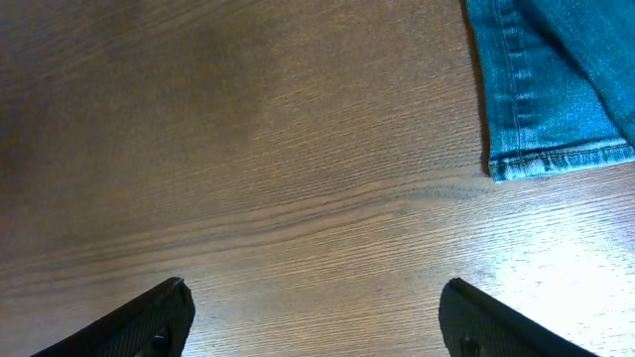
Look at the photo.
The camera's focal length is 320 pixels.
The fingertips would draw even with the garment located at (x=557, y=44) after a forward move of 13 centimeters.
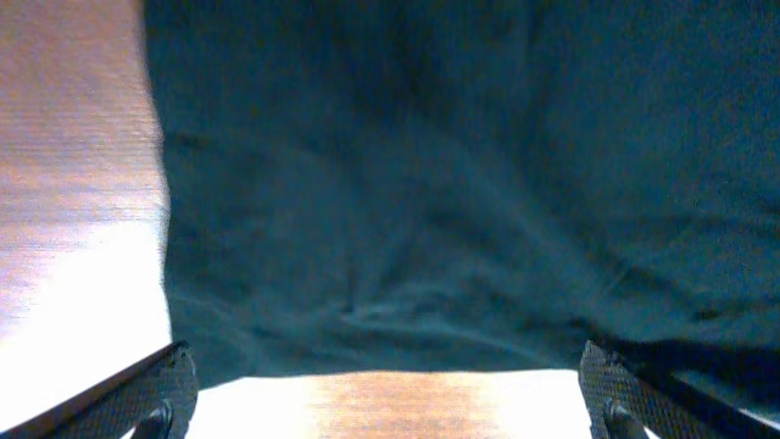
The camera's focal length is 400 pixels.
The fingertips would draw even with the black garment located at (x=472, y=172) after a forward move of 7 centimeters.
